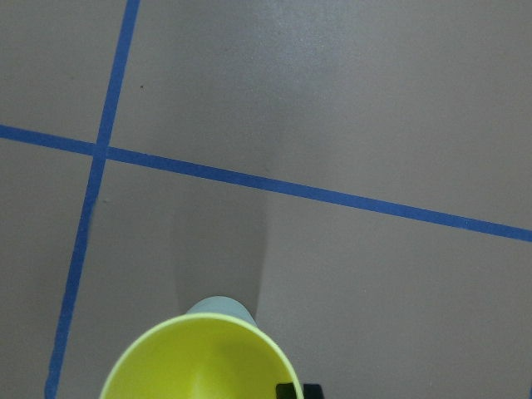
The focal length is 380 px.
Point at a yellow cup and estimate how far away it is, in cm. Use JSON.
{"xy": [202, 355], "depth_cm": 20.5}
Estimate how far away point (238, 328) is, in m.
0.18
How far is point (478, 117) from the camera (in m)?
0.33
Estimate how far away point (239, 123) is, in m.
0.31
